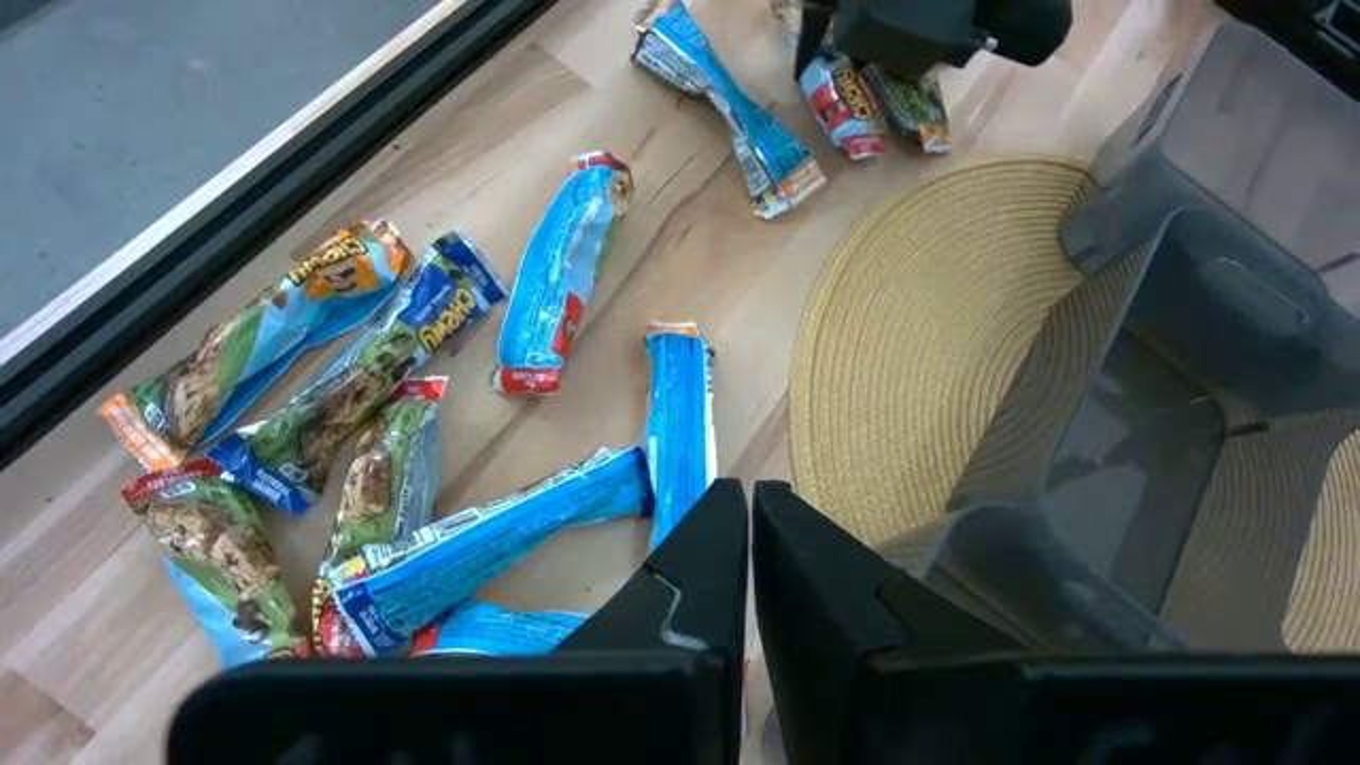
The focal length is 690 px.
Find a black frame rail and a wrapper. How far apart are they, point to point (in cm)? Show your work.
Black frame rail: at (111, 328), depth ≈ 27.1 cm
Wrapper: at (173, 413), depth ≈ 25.9 cm
Gap in the image plane ≈ 4.8 cm
Depth gap = 27.1 − 25.9 = 1.2 cm
Total distance = √(gap in the image plane² + depth gap²) = √(4.8² + 1.2²) = 4.9 cm
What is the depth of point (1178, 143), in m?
0.44
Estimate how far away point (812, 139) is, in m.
0.39
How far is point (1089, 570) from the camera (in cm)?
26.2
